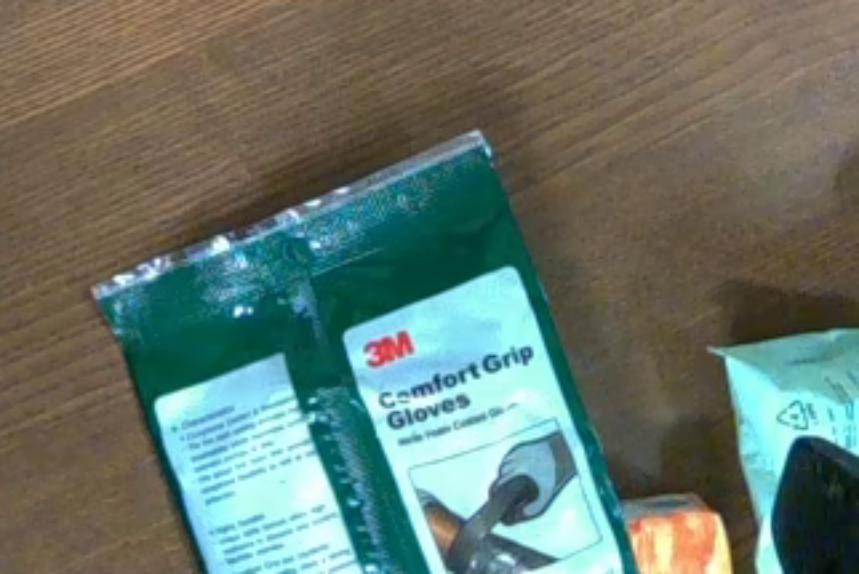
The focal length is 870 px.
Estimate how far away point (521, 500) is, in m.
0.262
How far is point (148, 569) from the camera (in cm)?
29.2
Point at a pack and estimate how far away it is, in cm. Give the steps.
Pixel: (385, 465)
Endpoints: (192, 538), (576, 394)
Apparent size = √((576 − 192)² + (538 − 394)²) = 410 px
Real size ≈ 13.2 cm
Distance from the camera = focal length × real size / apparent size = 870 × 13.2 / 410 = 28.0 cm
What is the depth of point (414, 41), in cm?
31.7
